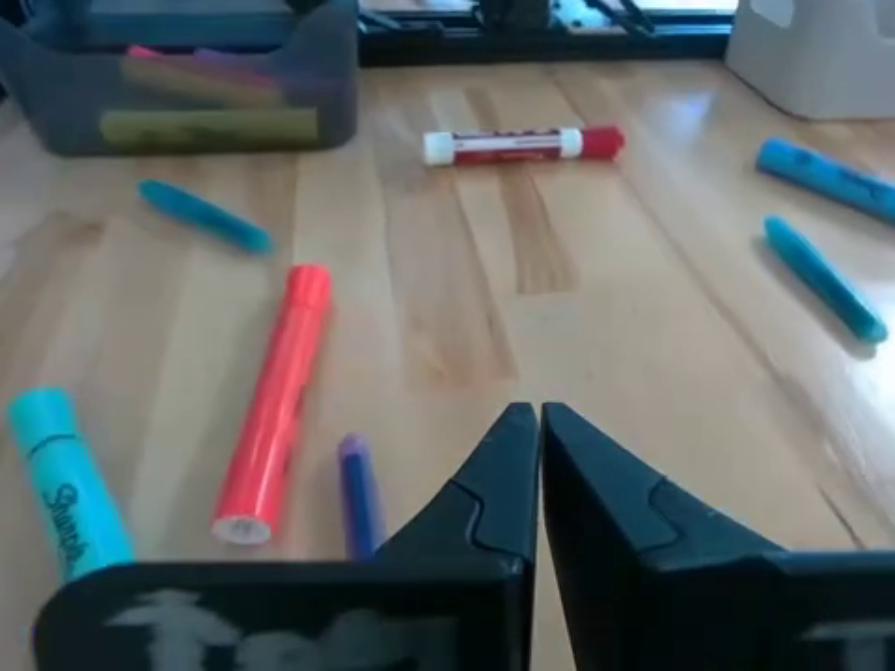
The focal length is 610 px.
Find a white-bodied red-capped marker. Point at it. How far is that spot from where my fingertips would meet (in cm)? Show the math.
Where the fingertips would meet: at (549, 434), depth ≈ 10.9 cm
White-bodied red-capped marker: at (595, 142), depth ≈ 36.1 cm
Ahead = object depth - fingertip depth = 36.1 - 10.9 = 25.2 cm
Right of the fingertips ≈ 5.2 cm
Down from the fingertips ≈ -13.0 cm
Total distance = √(ahead² + right² + down²) = √(25.2² + 5.2² + (-13.0)²) = 28.8 cm
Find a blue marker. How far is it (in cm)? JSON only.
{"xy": [789, 161], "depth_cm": 35.4}
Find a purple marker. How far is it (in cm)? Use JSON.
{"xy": [358, 485], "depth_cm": 19.3}
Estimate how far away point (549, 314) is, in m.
0.264
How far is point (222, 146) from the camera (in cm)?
34.9
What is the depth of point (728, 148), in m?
0.391
